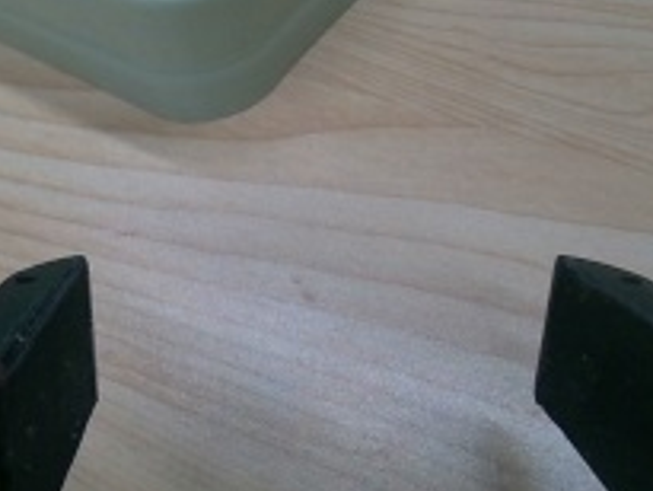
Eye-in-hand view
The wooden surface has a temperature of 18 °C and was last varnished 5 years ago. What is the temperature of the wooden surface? The wooden surface is at 18 °C.
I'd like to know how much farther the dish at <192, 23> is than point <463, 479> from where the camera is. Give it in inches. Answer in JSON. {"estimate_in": 1.1}
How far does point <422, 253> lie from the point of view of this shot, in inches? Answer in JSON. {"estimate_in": 5.5}
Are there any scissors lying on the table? No, there are no scissors in view.
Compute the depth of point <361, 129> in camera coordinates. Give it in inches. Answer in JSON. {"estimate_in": 6.3}
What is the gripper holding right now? Nothing, it's open and empty.
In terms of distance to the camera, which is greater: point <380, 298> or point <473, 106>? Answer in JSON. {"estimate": "point <473, 106>"}
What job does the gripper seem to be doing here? Unclear; it's open above a wooden surface.
